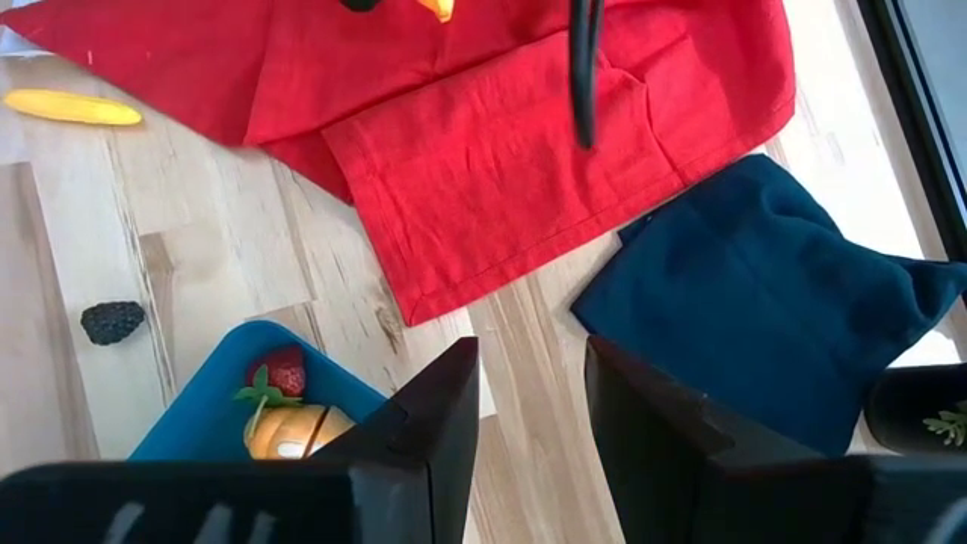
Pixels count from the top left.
(1) Left/right offset of the yellow banana at (52, 105) with respect to the end effector, in millimeters?
Solution: 262 millimeters left to line up with the yellow banana at (52, 105).
(2) The dark berry, left or right of the fingertips, and how much, in millimeters?
Solution: My estimate is 217 millimeters left.
(3) How far does the arm still need to advance before the fingertips are even with the dark berry, in millimeters?
Solution: Estimated 139 millimeters.
